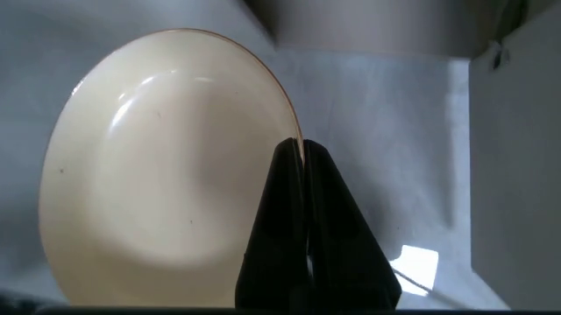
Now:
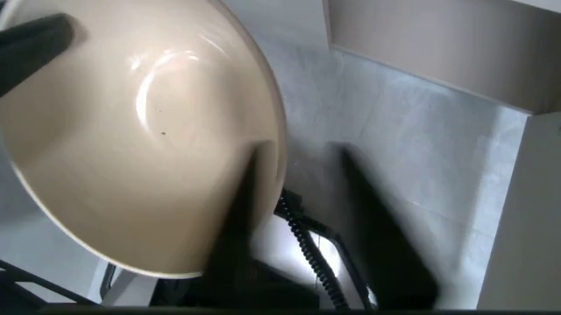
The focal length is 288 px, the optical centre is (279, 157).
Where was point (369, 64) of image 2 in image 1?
[321, 55]
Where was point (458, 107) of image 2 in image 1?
[411, 72]
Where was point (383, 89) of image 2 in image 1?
[340, 74]
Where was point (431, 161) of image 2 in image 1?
[400, 128]
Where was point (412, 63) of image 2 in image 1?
[350, 43]
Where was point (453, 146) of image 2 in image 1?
[417, 110]
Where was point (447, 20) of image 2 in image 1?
out of view
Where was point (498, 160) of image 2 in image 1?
[461, 112]
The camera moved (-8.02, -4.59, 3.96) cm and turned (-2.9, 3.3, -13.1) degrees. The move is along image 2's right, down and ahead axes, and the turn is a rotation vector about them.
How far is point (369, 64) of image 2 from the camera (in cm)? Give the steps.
Match in image 1: (321, 55)
Lens distortion: small
Corrected for the turn = (321, 55) rotated by (2.9, -3.3, 13.1) degrees = (329, 50)
Parallax in x = 329 - 369 = -40 px
Pixels from centre = 329 - 279 = 50 px
Depth = (focal length * move right - pixels from centre * move ahead) / parallax = (288 * (-8.02) - 50 * 3.96) / (-40) = (-2309.76 - 198) / (-40) = -2507.76 / (-40) = 62.7 cm
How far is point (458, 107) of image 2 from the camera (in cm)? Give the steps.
Match in image 1: (411, 72)
Lens distortion: small
Corrected for the turn = (411, 72) rotated by (2.9, -3.3, 13.1) degrees = (410, 89)
Parallax in x = 410 - 458 = -48 px
Pixels from centre = 410 - 279 = 131 px
Depth = (focal length * move right - pixels from centre * move ahead) / parallax = (288 * (-8.02) - 131 * 3.96) / (-48) = (-2309.76 - 518.76) / (-48) = -2828.52 / (-48) = 58.9 cm
